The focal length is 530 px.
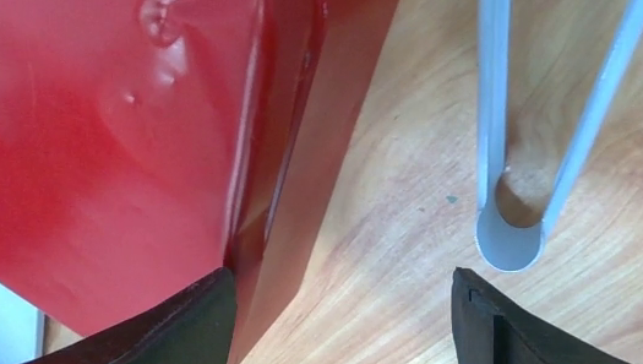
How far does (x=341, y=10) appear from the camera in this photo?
0.126 meters

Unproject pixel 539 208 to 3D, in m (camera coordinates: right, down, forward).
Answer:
(0.074, 0.009, 0.172)

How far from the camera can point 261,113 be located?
0.120m

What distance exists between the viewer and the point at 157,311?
11.0 cm

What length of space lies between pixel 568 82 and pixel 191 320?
12.2 centimetres

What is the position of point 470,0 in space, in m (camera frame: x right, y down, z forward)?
(0.044, -0.053, 0.154)

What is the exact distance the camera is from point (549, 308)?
0.614 ft

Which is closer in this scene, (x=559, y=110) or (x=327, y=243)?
(x=559, y=110)

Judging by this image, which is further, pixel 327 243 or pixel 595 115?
pixel 327 243

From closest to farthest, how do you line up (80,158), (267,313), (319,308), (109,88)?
(109,88) < (80,158) < (267,313) < (319,308)

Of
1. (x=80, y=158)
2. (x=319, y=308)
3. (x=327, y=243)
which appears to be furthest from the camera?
(x=319, y=308)

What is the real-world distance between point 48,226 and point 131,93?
79mm

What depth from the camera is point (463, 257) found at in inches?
7.70

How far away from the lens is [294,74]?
0.123 m

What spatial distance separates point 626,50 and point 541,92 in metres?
0.025

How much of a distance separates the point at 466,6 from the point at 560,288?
10.3cm

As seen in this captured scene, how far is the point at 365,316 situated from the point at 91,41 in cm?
15.9

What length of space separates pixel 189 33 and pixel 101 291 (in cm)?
11.1

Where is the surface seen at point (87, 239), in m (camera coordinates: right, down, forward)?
(-0.075, 0.019, 0.176)

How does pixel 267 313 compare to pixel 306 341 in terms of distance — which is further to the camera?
pixel 306 341

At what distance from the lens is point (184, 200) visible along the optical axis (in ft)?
0.464

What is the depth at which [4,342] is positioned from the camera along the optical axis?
44.3 centimetres

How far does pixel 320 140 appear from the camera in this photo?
0.158 metres
